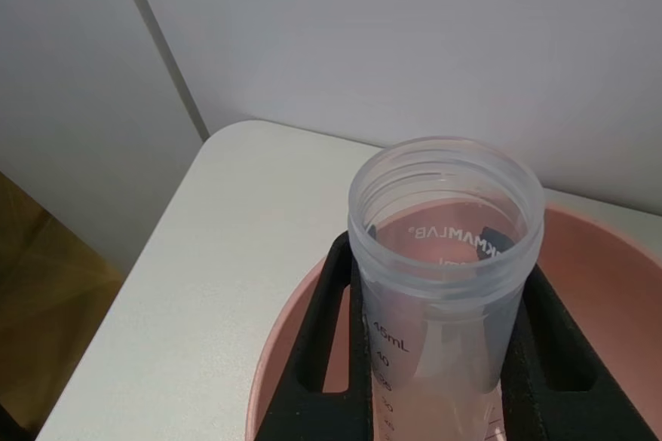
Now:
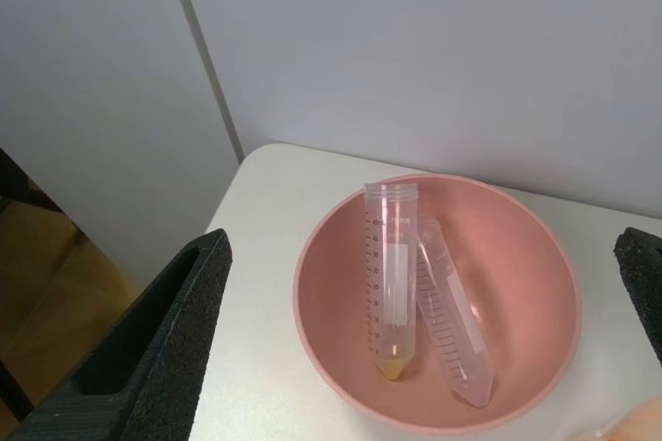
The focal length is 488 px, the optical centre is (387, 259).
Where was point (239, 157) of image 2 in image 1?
[202, 135]
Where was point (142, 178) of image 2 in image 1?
[89, 154]
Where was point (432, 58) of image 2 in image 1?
out of view
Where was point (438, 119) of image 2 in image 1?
[498, 93]
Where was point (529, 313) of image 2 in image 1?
hidden
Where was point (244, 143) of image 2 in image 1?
[207, 118]
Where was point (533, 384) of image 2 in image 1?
out of view
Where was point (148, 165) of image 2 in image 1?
[92, 139]
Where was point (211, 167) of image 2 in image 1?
[168, 147]
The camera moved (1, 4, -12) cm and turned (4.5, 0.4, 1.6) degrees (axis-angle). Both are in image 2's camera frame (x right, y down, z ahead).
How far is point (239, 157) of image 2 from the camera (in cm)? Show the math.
Same point in image 1: (202, 135)
Lens distortion: small
Without the rotation = (202, 135) rotated by (-4.5, -0.4, -1.6) degrees = (198, 180)
Parallax in x = 198 − 239 = -41 px
Pixels from centre = 198 − 387 = -189 px
Depth = (focal length × move right − pixels from centre × move ahead) / parallax = (488 × 1 − (-189) × (-12)) / (-41) = (488 − 2268) / (-41) = -1780 / (-41) = 43.4 cm
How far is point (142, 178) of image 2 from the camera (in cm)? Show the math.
Same point in image 1: (89, 154)
Lens distortion: small
Without the rotation = (89, 154) rotated by (-4.5, -0.4, -1.6) degrees = (86, 201)
Parallax in x = 86 − 142 = -56 px
Pixels from centre = 86 − 387 = -301 px
Depth = (focal length × move right − pixels from centre × move ahead) / parallax = (488 × 1 − (-301) × (-12)) / (-56) = (488 − 3612) / (-56) = -3124 / (-56) = 55.8 cm
